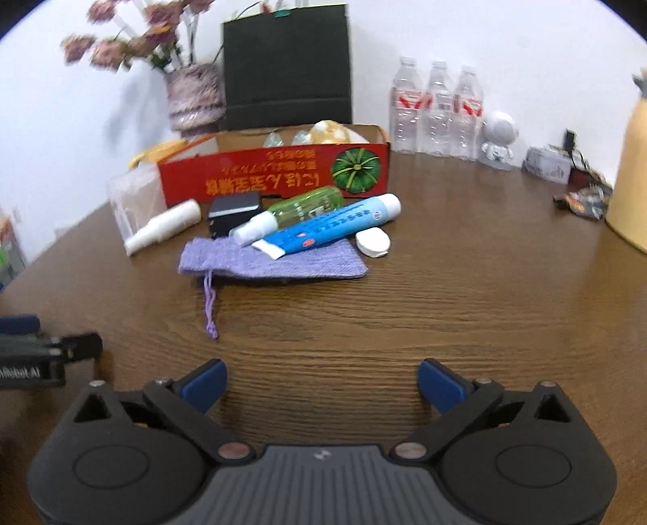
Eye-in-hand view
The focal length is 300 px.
Depth estimate for point 326,385, please. Use meters.
0.152
For my depth test, please say which of point 233,164 and point 307,47 is the farther object.
point 307,47
What distance is point 373,453 from the camera at (meters)?
0.055
Please report the distance between the lens and point 230,190. Use meters.
0.363
in the picture how much farther away point 269,335 is than point 437,377
Use meters.
0.070
